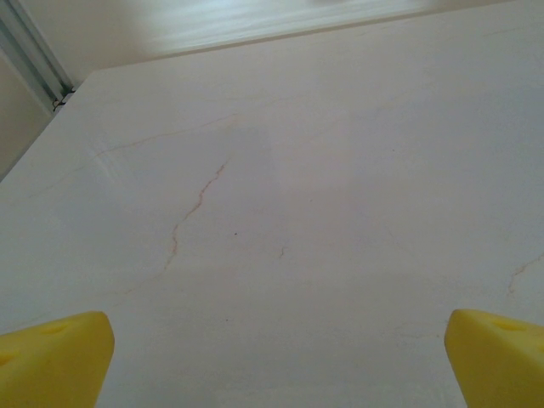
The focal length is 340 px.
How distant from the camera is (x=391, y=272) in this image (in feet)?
0.565

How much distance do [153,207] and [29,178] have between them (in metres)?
0.141

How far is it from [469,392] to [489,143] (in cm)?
18.9

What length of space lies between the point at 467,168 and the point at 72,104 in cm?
39.6

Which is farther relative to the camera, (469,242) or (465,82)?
(465,82)

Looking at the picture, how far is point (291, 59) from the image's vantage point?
356mm

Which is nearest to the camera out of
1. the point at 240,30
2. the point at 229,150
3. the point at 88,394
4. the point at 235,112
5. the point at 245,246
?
the point at 88,394

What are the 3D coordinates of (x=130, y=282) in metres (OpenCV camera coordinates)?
(-0.083, 0.046, 0.196)

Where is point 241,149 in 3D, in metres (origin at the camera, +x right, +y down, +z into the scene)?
(-0.024, -0.043, 0.265)

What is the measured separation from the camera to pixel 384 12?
1.283 feet

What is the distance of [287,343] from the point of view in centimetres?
15.7

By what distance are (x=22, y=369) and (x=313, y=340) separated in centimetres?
11.7

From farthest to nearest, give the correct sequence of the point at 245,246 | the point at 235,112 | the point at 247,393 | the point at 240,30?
the point at 240,30 > the point at 235,112 > the point at 245,246 > the point at 247,393

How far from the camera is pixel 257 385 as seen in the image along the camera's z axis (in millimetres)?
147

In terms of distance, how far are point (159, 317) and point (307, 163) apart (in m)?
0.138

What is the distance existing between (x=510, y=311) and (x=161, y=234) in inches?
7.63

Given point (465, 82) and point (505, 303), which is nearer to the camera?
point (505, 303)

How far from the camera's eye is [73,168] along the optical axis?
286 millimetres

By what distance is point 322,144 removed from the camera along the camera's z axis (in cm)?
25.1

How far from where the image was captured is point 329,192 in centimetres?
21.8

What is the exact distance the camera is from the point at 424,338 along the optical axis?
148 millimetres

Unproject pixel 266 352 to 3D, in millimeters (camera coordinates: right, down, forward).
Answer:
(-3, 69, 156)

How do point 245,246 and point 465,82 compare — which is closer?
point 245,246
